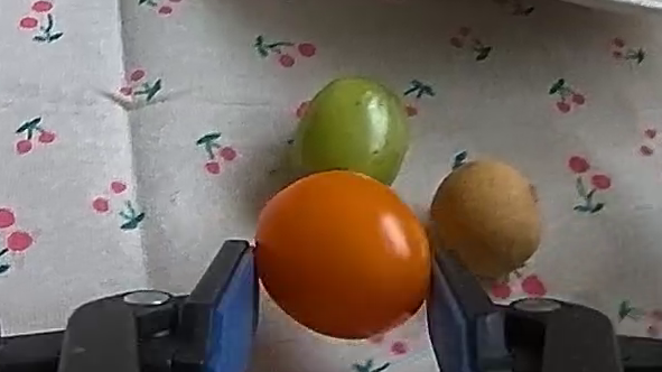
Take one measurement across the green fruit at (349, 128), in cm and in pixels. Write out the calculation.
True span ≈ 2.7 cm
Edge pixels: (298, 124), (408, 134)
Span in the image = √((408 − 298)² + (134 − 124)²) = 110 px
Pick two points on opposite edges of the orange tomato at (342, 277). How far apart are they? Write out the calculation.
True span ≈ 3.0 cm
Edge pixels: (342, 170), (342, 337)
Span in the image = 337 − 170 = 167 px
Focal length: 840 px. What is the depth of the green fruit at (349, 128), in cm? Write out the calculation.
Depth = focal length × true span ÷ span in the image = 840 × 2.7 ÷ 110 = 20.6 cm
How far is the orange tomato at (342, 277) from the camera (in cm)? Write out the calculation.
Depth = focal length × true span ÷ span in the image = 840 × 3.0 ÷ 167 = 15.1 cm
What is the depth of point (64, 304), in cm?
17.4
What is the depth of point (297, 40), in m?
0.25
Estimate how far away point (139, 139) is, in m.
0.21
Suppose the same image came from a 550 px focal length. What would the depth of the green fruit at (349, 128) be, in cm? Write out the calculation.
Depth = focal length × true span ÷ span in the image = 550 × 2.7 ÷ 110 = 13.5 cm
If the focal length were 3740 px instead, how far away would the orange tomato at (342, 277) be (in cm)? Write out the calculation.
Depth = focal length × true span ÷ span in the image = 3740 × 3.0 ÷ 167 = 67.2 cm
